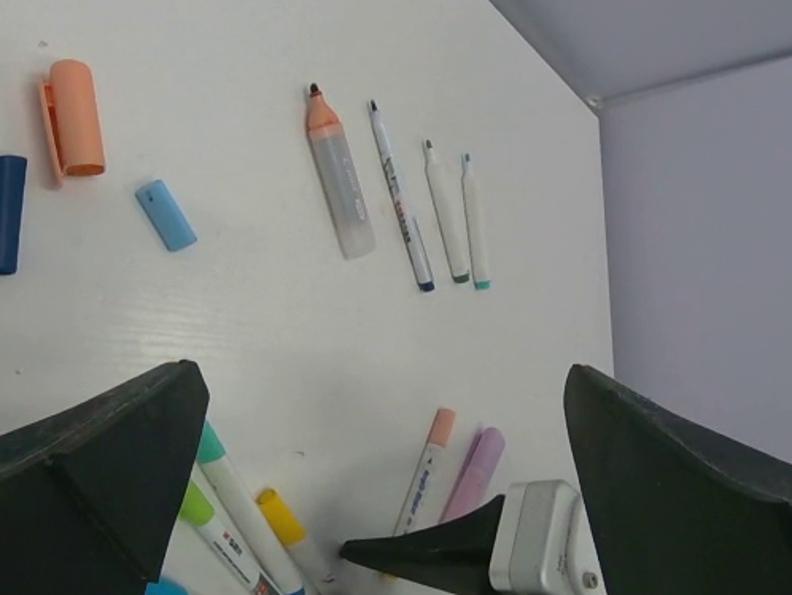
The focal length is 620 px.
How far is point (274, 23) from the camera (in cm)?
34.4
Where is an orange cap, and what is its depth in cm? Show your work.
Pixel: (67, 93)
Edges: (45, 124), (98, 114)
Size in the image = √((98 − 45)² + (124 − 114)²) = 54 px
Physical size ≈ 1.9 cm
Distance from the camera = focal length × physical size ÷ size in the image = 620 × 1.9 ÷ 54 = 21.8 cm
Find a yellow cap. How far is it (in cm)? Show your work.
Pixel: (275, 511)
Edges: (261, 492), (296, 541)
Size in the image = √((296 − 261)² + (541 − 492)²) = 60 px
Physical size ≈ 3.2 cm
Distance from the camera = focal length × physical size ÷ size in the image = 620 × 3.2 ÷ 60 = 33.1 cm
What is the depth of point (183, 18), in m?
0.294
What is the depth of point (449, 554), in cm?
29.9
